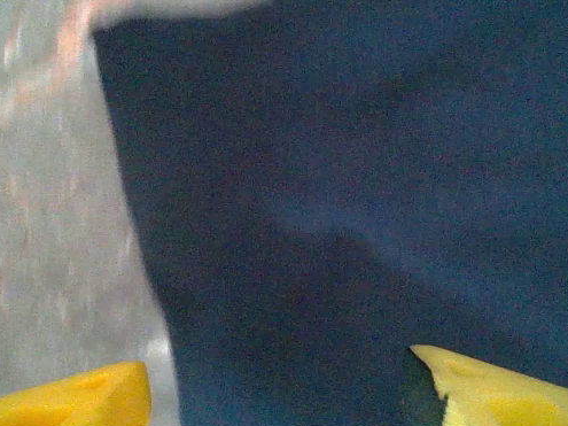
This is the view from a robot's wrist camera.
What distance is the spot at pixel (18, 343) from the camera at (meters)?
0.147
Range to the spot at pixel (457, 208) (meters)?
0.133
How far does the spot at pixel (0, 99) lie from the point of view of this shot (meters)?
0.122
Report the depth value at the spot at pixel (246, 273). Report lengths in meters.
0.138
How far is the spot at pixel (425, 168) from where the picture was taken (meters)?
0.130
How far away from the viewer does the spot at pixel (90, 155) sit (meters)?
0.130
